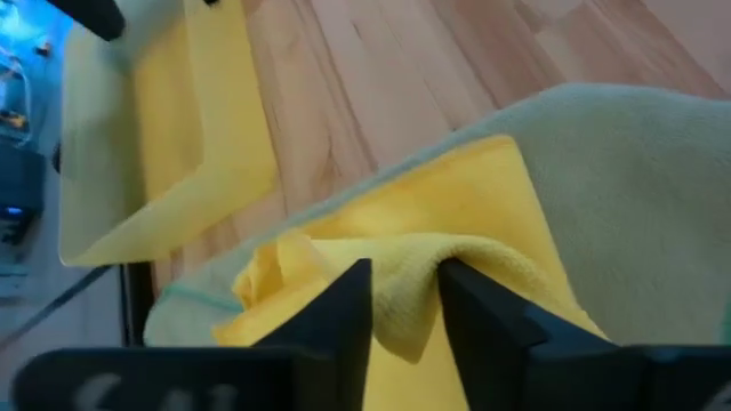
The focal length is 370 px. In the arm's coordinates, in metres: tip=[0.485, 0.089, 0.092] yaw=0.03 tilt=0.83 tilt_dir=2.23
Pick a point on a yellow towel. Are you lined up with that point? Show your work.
Yellow towel: at (458, 210)
Spot straight below the gripper: (403, 274)
Offset right in the image ≈ -0.001 m
Offset up in the image ≈ 0.033 m
Image right, in the arm's axes = (cos(yaw), sin(yaw)) = (cos(0.03), sin(0.03)) = (1.000, 0.030)
Image up, in the arm's axes = (-sin(yaw), cos(yaw)) = (-0.030, 1.000)
Move = offset right × image right + offset up × image up = -0.001 × (1.000, 0.030) + 0.033 × (-0.030, 1.000) = (-0.002, 0.033) m
New position = tip + move = (0.485, 0.089) + (-0.002, 0.033) = (0.483, 0.122) m
Distance to move = √((-0.002)² + 0.033²) = 0.033 m
Lined up (within 0.02 m)? 0.033 ≥ 0.02, so no
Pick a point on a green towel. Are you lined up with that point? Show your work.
Green towel: at (625, 146)
Spot straight below the gripper: (403, 274)
Offset right in the image ≈ 0.066 m
Offset up in the image ≈ 0.056 m
Image right, in the arm's axes = (cos(yaw), sin(yaw)) = (cos(0.03), sin(0.03)) = (1.000, 0.030)
Image up, in the arm's axes = (-sin(yaw), cos(yaw)) = (-0.030, 1.000)
Move = offset right × image right + offset up × image up = 0.066 × (1.000, 0.030) + 0.056 × (-0.030, 1.000) = (0.064, 0.058) m
New position = tip + move = (0.485, 0.089) + (0.064, 0.058) = (0.549, 0.147) m
Distance to move = √(0.064² + 0.058²) = 0.086 m
Lined up (within 0.02 m)? 0.086 ≥ 0.02, so no
